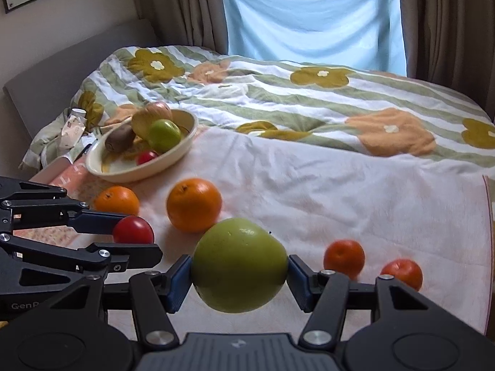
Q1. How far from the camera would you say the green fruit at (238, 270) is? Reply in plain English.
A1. In this image, the depth of the green fruit at (238, 270) is roughly 117 millimeters.

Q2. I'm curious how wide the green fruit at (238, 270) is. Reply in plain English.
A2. The green fruit at (238, 270) is roughly 45 millimeters across.

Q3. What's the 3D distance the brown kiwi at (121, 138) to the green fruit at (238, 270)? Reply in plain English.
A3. The estimated distance from the green fruit at (238, 270) to the brown kiwi at (121, 138) is 393 millimeters.

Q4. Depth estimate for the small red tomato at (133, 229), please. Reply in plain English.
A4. Measured from the camera, the small red tomato at (133, 229) is 179 millimeters away.

